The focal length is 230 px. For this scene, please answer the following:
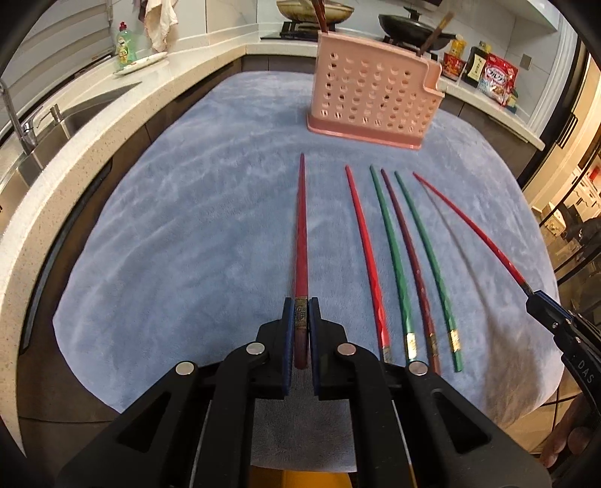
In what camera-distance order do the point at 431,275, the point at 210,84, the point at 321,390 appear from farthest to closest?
the point at 210,84, the point at 431,275, the point at 321,390

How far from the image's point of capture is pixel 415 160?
294 millimetres

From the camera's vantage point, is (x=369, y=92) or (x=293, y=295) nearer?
(x=293, y=295)

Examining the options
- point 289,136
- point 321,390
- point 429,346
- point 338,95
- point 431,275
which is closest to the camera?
point 321,390

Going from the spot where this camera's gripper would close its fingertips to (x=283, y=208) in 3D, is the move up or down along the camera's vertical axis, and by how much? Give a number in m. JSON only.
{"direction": "up", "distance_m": 0.068}

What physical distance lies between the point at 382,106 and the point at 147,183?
31.4 centimetres

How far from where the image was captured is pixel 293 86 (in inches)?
15.93

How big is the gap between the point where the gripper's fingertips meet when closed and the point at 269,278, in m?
0.056

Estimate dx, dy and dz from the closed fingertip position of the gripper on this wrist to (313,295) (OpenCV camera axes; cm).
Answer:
(1.0, 0.5, 4.6)

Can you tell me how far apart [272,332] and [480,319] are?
0.215m

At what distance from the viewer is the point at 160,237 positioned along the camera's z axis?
0.188 meters

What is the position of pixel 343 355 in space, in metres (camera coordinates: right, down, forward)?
(0.015, 0.038, 0.072)

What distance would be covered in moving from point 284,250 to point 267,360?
4.94 inches

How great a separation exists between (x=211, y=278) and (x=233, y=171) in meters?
0.126

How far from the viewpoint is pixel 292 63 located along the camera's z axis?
1.931 ft

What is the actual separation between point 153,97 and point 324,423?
482 millimetres

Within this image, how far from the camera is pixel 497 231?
241 millimetres

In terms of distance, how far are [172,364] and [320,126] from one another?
323 mm

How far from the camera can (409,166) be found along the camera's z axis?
0.282 m

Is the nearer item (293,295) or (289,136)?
(293,295)

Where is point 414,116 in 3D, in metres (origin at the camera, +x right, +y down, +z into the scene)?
(0.160, -0.181, 0.264)

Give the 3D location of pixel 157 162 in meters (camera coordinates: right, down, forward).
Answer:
(-0.186, -0.105, 0.243)

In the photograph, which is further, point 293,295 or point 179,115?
point 179,115

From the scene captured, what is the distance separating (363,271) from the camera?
191mm

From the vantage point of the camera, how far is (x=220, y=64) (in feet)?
1.454

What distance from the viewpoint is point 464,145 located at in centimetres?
36.2

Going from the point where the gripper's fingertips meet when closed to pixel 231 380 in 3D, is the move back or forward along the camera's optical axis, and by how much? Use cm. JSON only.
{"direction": "back", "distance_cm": 7.2}
